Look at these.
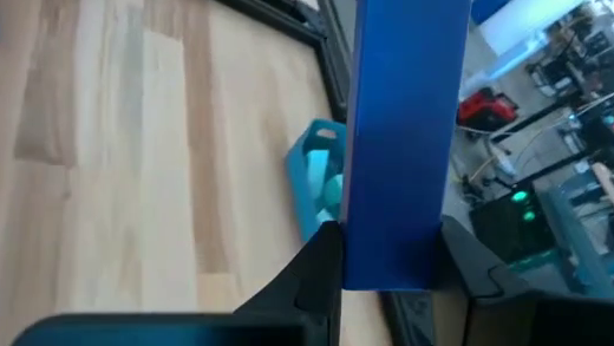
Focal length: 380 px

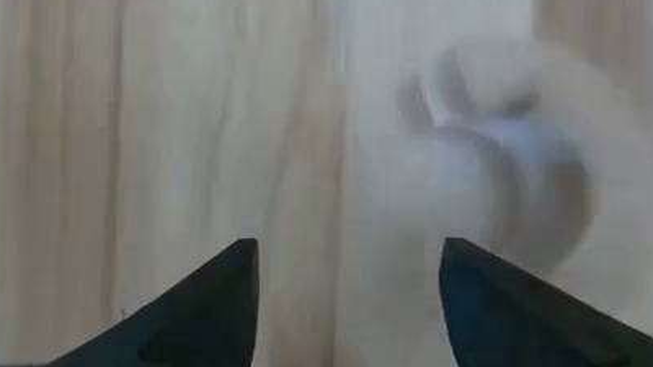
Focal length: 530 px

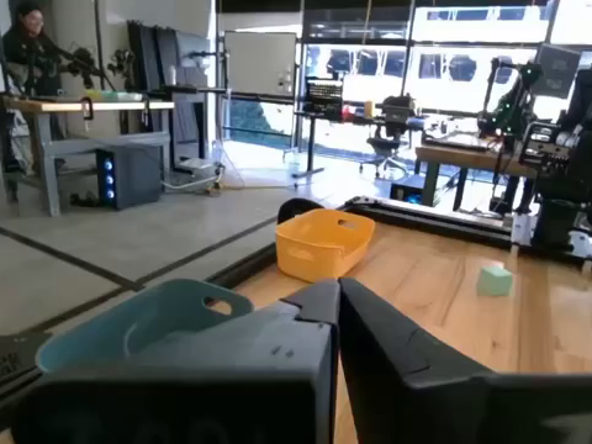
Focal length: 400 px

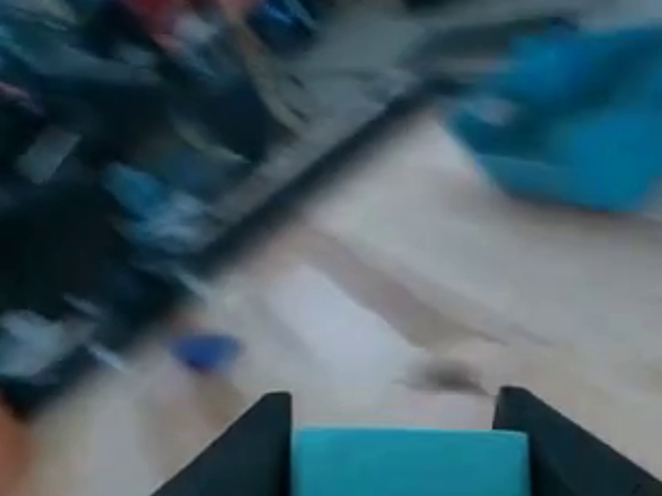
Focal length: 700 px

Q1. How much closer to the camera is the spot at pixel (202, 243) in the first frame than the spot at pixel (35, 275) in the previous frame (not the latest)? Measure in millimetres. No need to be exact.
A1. 1845 millimetres

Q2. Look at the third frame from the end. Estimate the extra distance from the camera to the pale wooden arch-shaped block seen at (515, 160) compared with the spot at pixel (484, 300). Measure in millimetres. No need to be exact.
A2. 54 millimetres

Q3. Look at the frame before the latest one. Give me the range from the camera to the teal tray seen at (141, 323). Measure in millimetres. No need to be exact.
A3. 357 millimetres

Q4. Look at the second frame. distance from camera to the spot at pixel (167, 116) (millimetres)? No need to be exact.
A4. 133 millimetres

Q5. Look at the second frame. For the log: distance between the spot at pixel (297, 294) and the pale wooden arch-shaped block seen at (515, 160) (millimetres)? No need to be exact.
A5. 66 millimetres

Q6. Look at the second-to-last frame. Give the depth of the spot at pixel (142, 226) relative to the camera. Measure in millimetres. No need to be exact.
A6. 3003 millimetres

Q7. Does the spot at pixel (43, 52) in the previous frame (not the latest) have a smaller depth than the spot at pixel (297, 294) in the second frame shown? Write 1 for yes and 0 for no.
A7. 0

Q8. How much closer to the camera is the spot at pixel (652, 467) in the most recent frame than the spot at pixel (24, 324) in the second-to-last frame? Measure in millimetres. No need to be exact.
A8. 1522 millimetres

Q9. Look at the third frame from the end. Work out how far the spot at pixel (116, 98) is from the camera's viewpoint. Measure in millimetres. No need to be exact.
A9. 132 millimetres

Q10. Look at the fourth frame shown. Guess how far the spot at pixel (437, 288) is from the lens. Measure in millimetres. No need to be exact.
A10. 448 millimetres

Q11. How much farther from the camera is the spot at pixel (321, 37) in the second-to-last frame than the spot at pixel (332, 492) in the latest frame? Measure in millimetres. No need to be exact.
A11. 4552 millimetres

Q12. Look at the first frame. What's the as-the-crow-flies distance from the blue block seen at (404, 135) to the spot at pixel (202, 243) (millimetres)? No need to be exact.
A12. 308 millimetres

